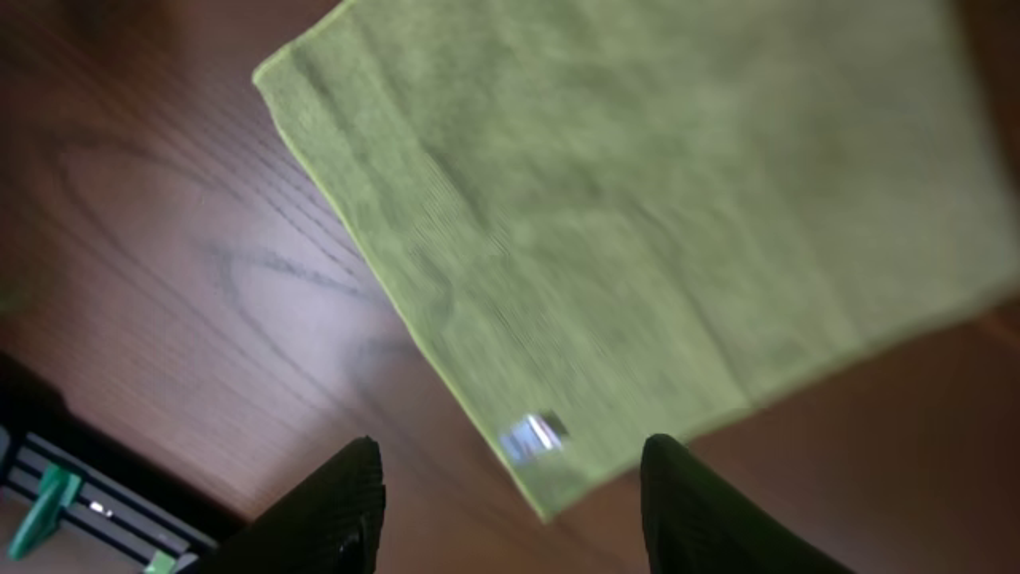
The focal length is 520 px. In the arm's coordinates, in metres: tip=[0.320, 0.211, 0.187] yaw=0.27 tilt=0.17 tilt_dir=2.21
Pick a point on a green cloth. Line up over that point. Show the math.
Green cloth: pixel (671, 200)
Spot straight below the gripper: (529, 253)
Offset right in the image ~ 0.074 m
Offset up in the image ~ 0.030 m
Image right, in the arm's axes = (cos(yaw), sin(yaw)) = (cos(0.27), sin(0.27)) = (0.964, 0.267)
Image up, in the arm's axes = (-sin(yaw), cos(yaw)) = (-0.267, 0.964)
Move = offset right * image right + offset up * image up = 0.074 * (0.964, 0.267) + 0.030 * (-0.267, 0.964) = (0.063, 0.049) m
Goal = tip + move = (0.320, 0.211) + (0.063, 0.049) = (0.383, 0.260) m
Distance to move = sqrt(0.063**2 + 0.049**2) = 0.080 m
Lined up to begin with (within 0.02 m)? 0.080 >= 0.02, so no
